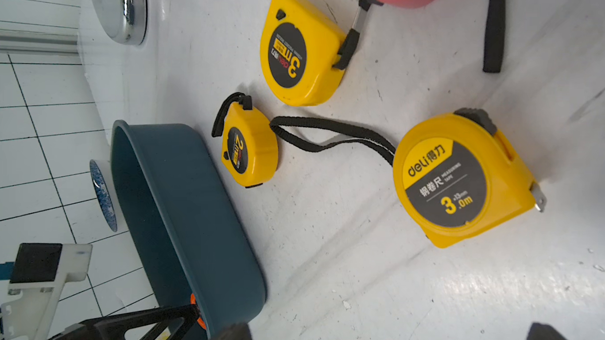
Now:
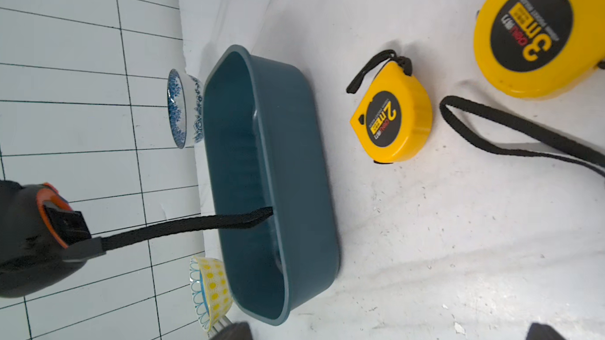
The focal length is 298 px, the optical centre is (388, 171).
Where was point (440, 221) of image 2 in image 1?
[309, 220]
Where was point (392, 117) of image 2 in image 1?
[241, 146]
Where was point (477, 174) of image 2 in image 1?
[317, 172]
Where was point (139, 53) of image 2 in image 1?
[62, 154]
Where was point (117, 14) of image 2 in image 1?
[31, 124]
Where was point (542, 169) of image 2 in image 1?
[348, 153]
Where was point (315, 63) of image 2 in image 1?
[199, 117]
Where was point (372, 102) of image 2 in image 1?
[228, 139]
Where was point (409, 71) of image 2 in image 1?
[249, 106]
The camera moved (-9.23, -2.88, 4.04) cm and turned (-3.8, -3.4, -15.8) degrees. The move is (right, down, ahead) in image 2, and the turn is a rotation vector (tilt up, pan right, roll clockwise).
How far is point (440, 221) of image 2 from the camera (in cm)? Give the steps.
Same point in image 1: (309, 220)
Lens distortion: small
Without the rotation = (309, 220) rotated by (3.8, 3.4, 15.8) degrees = (320, 179)
Disparity in x = 320 − 440 = -120 px
Pixels from centre = 320 − 388 = -68 px
Depth = (focal length × move right − pixels from centre × move ahead) ÷ disparity = (298 × (-9.23) − (-68) × 4.04) ÷ (-120) = (-2750.54 − (-274.72)) ÷ (-120) = -2475.82 ÷ (-120) = 20.6 cm
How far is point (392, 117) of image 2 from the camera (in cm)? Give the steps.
Same point in image 1: (241, 146)
Lens distortion: small
Without the rotation = (241, 146) rotated by (3.8, 3.4, 15.8) degrees = (275, 91)
Disparity in x = 275 − 392 = -117 px
Pixels from centre = 275 − 388 = -113 px
Depth = (focal length × move right − pixels from centre × move ahead) ÷ disparity = (298 × (-9.23) − (-113) × 4.04) ÷ (-117) = (-2750.54 − (-456.52)) ÷ (-117) = -2294.02 ÷ (-117) = 19.6 cm
